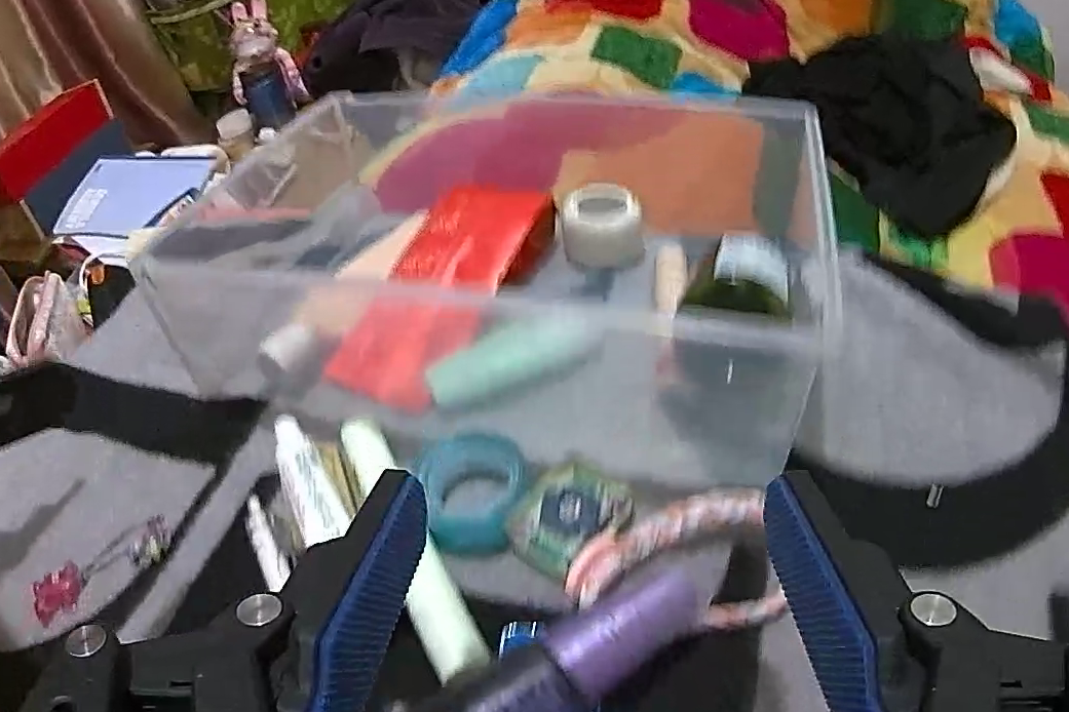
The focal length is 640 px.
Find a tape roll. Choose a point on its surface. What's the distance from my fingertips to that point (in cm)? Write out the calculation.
Where the fingertips would meet: pixel (593, 501), depth ≈ 12.9 cm
Tape roll: pixel (600, 211), depth ≈ 30.5 cm
Ahead = object depth − fingertip depth = 30.5 − 12.9 = 17.6 cm
Right of the fingertips ≈ 0.5 cm
Down from the fingertips ≈ -9.2 cm
Straight-line distance = √(ahead² + right² + down²) = √(17.6² + 0.5² + (-9.2)²) = 19.9 cm
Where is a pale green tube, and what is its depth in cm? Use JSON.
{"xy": [446, 629], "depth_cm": 15.5}
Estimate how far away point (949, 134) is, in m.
0.56
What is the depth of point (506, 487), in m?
0.19
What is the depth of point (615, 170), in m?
0.30
